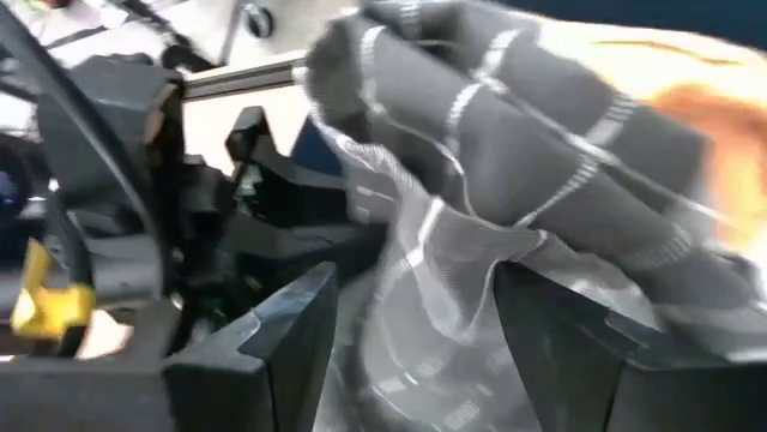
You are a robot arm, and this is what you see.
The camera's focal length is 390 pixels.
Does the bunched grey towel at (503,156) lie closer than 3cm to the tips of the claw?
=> no
